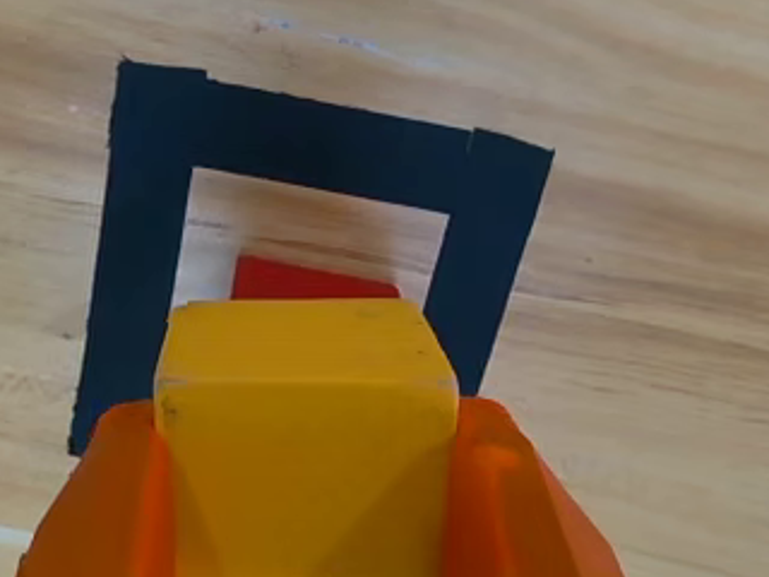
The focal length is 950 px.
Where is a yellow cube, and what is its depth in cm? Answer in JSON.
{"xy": [303, 409], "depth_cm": 12.8}
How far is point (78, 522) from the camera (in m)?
0.113
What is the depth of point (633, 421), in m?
0.247
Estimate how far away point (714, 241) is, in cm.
22.7
